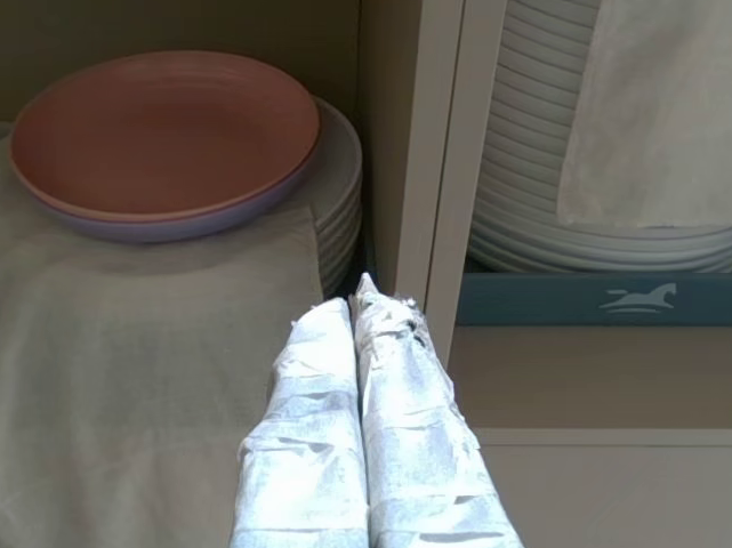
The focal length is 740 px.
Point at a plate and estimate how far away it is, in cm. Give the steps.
Location: (166, 134)
Edge pixels: (11, 143), (318, 129)
Apparent span = √((318 − 11)² + (143 − 129)²) = 307 px
Actual span ≈ 18.8 cm
Distance from the camera = focal length × actual span / apparent span = 740 × 18.8 / 307 = 45.3 cm
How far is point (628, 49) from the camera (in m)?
0.345
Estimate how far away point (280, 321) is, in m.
0.392
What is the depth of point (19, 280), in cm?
41.0
